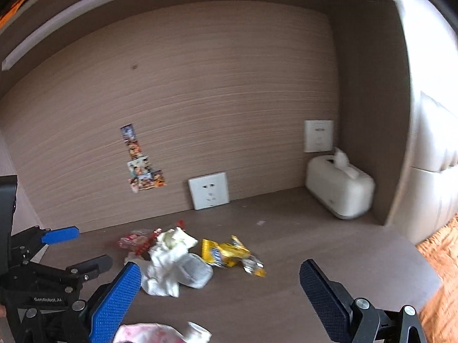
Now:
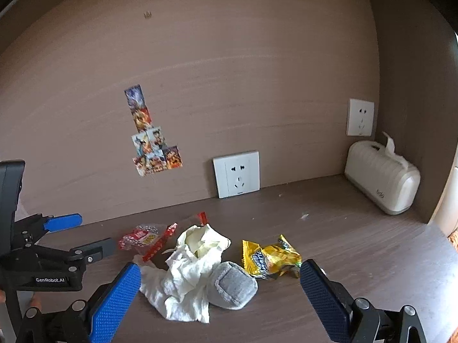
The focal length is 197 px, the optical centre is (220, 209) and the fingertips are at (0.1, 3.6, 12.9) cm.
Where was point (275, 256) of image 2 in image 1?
[228, 251]
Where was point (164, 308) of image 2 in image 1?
[147, 286]
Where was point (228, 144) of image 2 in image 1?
[201, 167]
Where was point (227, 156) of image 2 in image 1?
[199, 177]
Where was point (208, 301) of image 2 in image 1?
[177, 281]
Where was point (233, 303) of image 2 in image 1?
[191, 280]
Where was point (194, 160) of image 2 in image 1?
[175, 180]
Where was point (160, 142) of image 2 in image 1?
[148, 167]
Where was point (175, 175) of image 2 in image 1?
[160, 192]
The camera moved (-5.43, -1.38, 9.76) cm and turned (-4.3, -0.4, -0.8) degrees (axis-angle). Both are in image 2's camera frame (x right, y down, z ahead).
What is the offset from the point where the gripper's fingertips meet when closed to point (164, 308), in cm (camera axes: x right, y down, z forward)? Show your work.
Same point in image 1: (147, 286)
Lens distortion: large, but it has little effect on this depth
Corrected for the turn = (147, 286) rotated by (4.3, 0.4, 0.8) degrees = (149, 268)
Disparity in y = 268 - 308 = -40 px
Pixels from centre = 268 - 209 = 59 px
Depth = (focal length × move down - pixels from centre × move ahead) / disparity = (197 × (-1.38) - 59 × 9.76) / (-40) = (-271.86 - 575.84) / (-40) = -847.7 / (-40) = 21.2 cm
Right of the camera ≈ -6.8 cm
Down from the camera ≈ 12.1 cm
Offset = (right, down, depth) - fingertips = (-6.8, 12.1, 21.2) - (0.1, 3.6, 12.9) = (-6.9, 8.5, 8.3) cm
Would closing now pinch that exact spot? no
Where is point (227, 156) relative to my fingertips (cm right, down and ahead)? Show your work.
Same point in image 1: (199, 177)
Lens distortion: small
Corrected for the turn = (199, 177) rotated by (4.3, 0.4, 0.8) degrees = (201, 161)
Disparity in x = 201 - 227 = -26 px
Pixels from centre = 201 - 220 = -19 px
Depth = (focal length × move right - pixels from centre × move ahead) / disparity = (197 × (-5.43) - (-19) × 9.76) / (-26) = (-1069.71 - (-185.44)) / (-26) = -884.27 / (-26) = 34.0 cm
Right of the camera ≈ 1.2 cm
Down from the camera ≈ -9.5 cm
Offset = (right, down, depth) - fingertips = (1.2, -9.5, 34.0) - (0.1, 3.6, 12.9) = (1.1, -13.1, 21.1) cm
Would closing now pinch that exact spot? no
